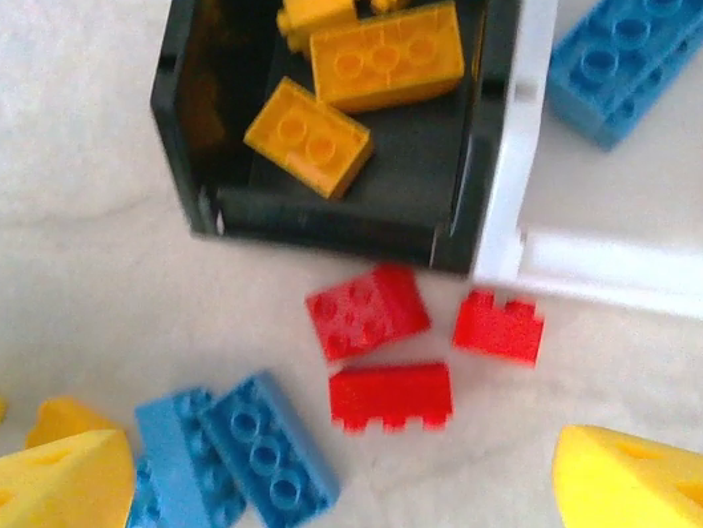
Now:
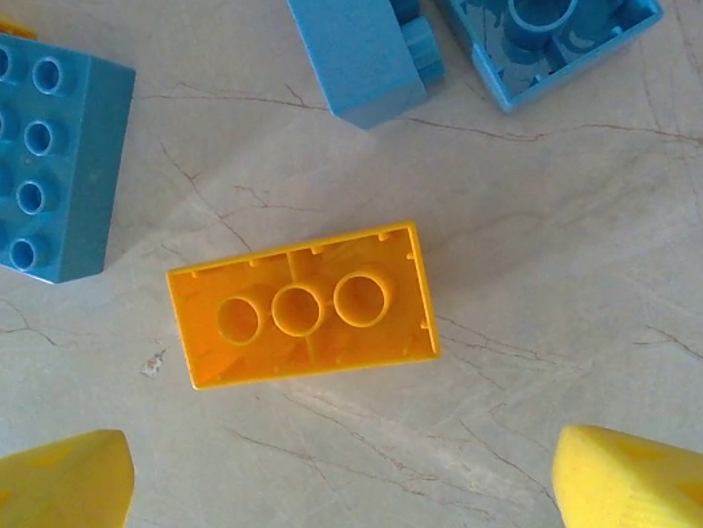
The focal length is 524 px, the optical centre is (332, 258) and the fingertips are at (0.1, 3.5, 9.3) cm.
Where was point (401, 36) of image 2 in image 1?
[209, 525]
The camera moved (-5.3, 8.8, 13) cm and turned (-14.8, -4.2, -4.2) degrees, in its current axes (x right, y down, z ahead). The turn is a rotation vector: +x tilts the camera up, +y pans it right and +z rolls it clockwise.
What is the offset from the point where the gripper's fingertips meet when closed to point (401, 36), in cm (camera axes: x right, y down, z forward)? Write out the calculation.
In image 1: (209, 525)
Lens distortion: small
Without the rotation = (209, 525) rotated by (14.8, 4.2, 4.2) degrees = (245, 362)
Shift in y = 362 − 36 = 326 px
Pixels from centre = 362 − 258 = 104 px
Depth = (focal length × move down − pixels from centre × move ahead) / shift = (524 × 8.8 − 104 × 13) / 326 = (4611.2 − 1352) / 326 = 3259.2 / 326 = 10.0 cm
Right of the camera = (x − centre x) × depth / focal length = (401 − 332) × 10.0 / 524 = 1.3 cm
Down from the camera = (y − centre y) × depth / focal length = (36 − 258) × 10.0 / 524 = -4.2 cm
Offset = (right, down, depth) − fingertips = (1.3, -4.2, 10.0) − (0.1, 3.5, 9.3) = (1.2, -7.7, 0.7) cm
Between the fingers? no
